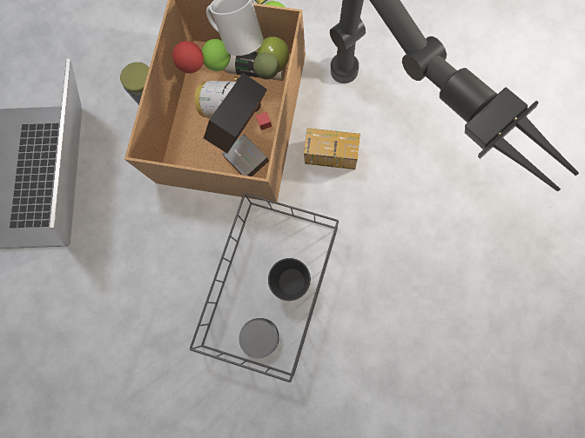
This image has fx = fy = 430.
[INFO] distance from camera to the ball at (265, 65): 92.2 centimetres.
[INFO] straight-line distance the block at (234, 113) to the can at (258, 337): 47.5 centimetres.
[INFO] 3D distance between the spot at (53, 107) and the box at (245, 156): 51.4 centimetres.
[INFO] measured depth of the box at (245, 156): 102.4 centimetres.
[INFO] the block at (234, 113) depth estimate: 85.7 centimetres.
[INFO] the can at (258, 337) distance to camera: 93.2 centimetres.
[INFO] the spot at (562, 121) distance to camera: 102.1 centimetres.
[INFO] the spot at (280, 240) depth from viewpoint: 100.9 centimetres.
